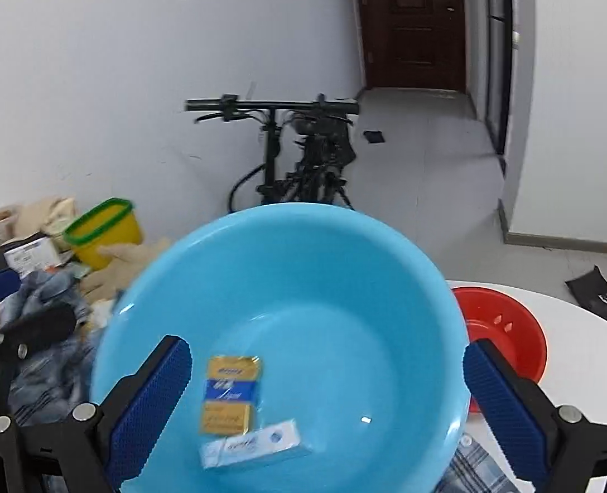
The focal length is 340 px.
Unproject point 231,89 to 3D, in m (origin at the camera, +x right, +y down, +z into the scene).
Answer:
(-0.330, -0.696, 1.395)

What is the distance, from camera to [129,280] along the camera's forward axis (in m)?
0.499

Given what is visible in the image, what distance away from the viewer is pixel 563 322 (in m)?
0.333

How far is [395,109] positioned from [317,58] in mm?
1171

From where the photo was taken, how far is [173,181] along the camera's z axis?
1.154 m

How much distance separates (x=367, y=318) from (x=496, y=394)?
256 mm

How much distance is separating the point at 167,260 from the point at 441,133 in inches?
107.73

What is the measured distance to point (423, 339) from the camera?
0.791ft

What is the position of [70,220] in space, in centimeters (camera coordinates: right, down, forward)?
(-48.9, -5.4, 59.7)

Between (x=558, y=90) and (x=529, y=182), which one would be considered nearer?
(x=558, y=90)

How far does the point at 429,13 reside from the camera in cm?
290.4

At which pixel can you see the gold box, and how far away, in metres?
(230,395), 0.314 metres

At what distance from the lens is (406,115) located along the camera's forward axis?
295.0 centimetres

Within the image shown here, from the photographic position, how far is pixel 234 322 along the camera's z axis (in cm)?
36.8

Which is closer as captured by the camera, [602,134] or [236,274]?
[236,274]

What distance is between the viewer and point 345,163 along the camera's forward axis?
2.252 m

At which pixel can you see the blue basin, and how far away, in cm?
(355,260), 30.9 cm

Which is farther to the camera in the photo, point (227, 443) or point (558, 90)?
point (558, 90)

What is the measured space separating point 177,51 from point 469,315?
1.218m
